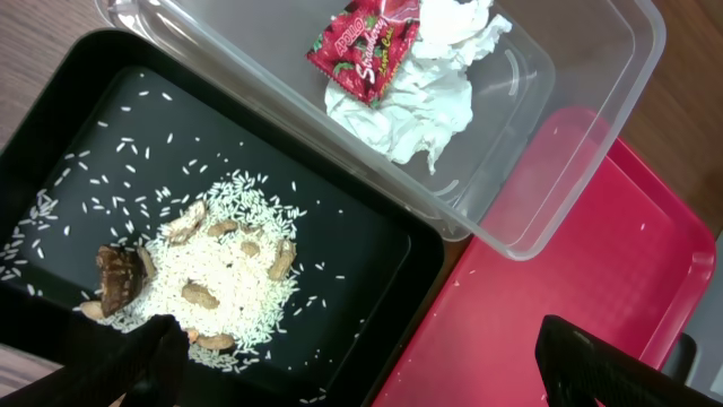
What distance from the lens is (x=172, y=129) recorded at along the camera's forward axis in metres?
0.247

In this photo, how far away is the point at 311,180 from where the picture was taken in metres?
0.279

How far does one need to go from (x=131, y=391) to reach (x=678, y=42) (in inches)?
21.03

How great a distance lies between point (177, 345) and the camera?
0.306 feet

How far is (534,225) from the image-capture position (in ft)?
0.759

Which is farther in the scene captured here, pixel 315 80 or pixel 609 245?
pixel 609 245

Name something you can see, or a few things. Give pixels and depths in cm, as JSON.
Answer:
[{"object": "black tray", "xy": [362, 244], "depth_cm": 29.8}, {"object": "crumpled white tissue", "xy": [412, 96], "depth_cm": 27.9}, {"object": "red snack wrapper", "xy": [364, 45], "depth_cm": 25.2}, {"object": "food scraps", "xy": [220, 287], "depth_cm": 26.2}]

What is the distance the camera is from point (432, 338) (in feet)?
1.077

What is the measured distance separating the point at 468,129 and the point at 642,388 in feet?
0.892

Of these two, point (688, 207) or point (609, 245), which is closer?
point (609, 245)

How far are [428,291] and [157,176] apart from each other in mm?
208

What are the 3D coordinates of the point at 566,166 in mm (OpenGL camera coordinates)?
(134, 25, -239)

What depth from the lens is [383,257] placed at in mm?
305

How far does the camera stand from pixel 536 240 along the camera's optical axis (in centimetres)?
22.4

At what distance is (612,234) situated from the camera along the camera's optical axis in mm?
380

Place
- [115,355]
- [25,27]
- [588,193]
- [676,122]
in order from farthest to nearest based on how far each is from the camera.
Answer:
1. [676,122]
2. [588,193]
3. [25,27]
4. [115,355]

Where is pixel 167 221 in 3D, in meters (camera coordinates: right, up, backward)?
(-0.134, -0.011, -0.252)
